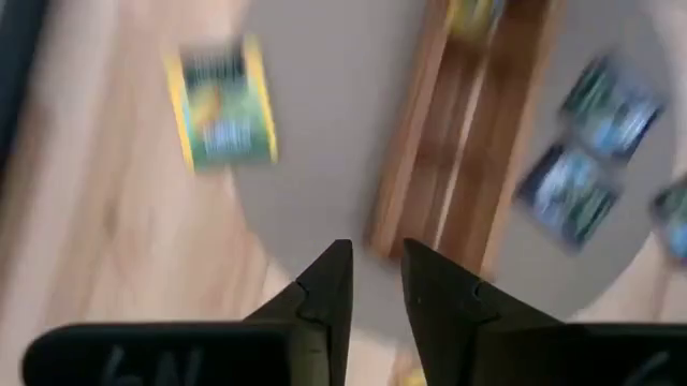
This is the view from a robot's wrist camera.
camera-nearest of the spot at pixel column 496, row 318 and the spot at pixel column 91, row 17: spot at pixel column 496, row 318
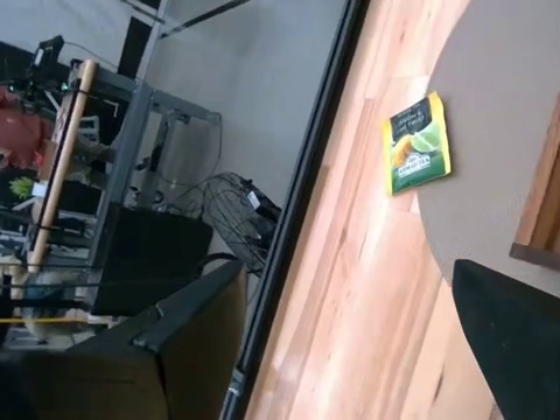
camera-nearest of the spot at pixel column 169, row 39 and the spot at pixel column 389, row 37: spot at pixel column 389, row 37
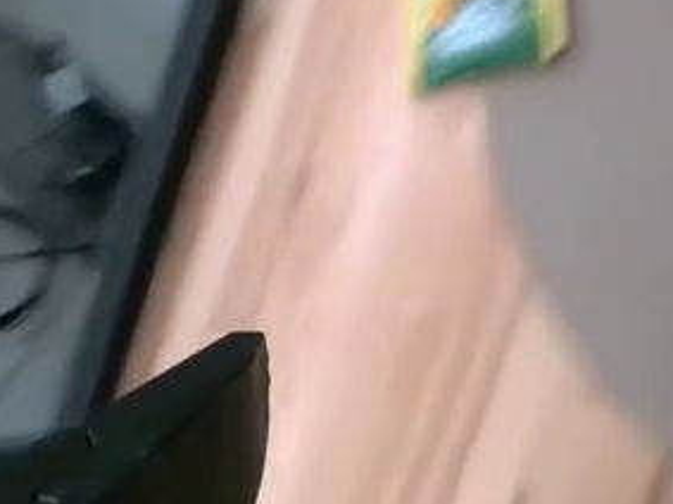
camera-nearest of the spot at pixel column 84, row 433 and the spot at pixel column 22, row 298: spot at pixel column 84, row 433
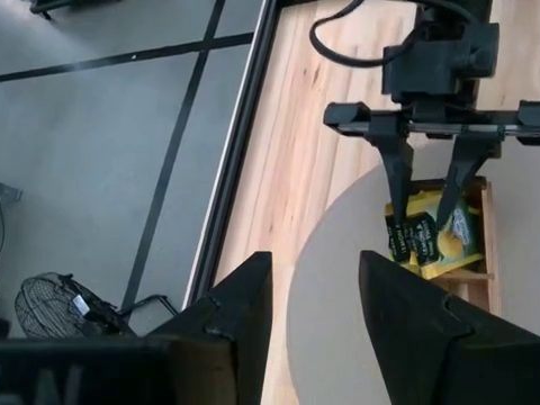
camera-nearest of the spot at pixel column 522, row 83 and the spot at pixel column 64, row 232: spot at pixel column 522, row 83
